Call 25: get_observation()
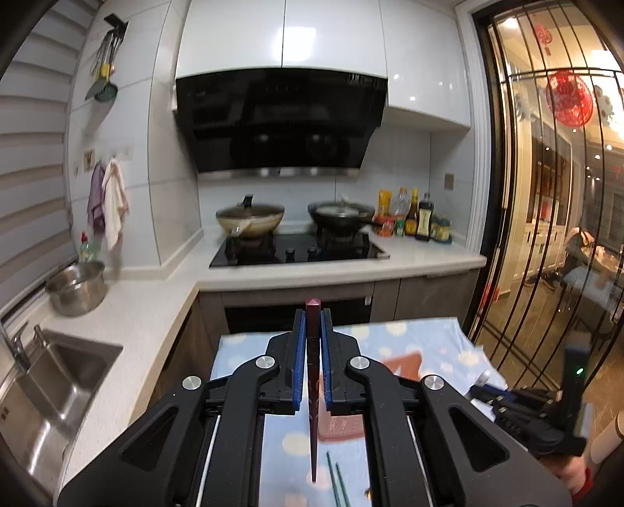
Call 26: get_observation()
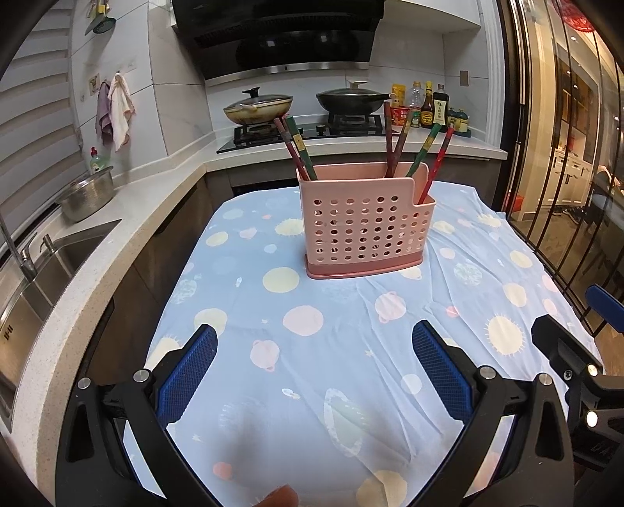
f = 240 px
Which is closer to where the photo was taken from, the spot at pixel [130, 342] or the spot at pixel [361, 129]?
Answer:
the spot at pixel [130, 342]
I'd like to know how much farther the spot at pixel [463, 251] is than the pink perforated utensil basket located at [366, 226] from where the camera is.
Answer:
6.7cm
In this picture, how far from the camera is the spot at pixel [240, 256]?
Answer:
39.2cm
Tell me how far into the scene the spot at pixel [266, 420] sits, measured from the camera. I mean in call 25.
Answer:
36.7cm
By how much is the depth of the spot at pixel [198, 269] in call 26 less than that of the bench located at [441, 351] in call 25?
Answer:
16.3cm
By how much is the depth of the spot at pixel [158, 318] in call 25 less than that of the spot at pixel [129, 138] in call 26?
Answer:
9.3cm
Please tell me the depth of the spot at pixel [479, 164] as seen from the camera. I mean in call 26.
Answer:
83.0cm
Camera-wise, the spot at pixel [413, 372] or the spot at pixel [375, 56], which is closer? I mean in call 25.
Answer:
the spot at pixel [413, 372]
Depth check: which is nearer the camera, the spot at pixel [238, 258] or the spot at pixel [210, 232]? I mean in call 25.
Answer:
the spot at pixel [238, 258]
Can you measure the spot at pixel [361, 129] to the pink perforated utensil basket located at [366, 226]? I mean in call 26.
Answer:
82.2cm
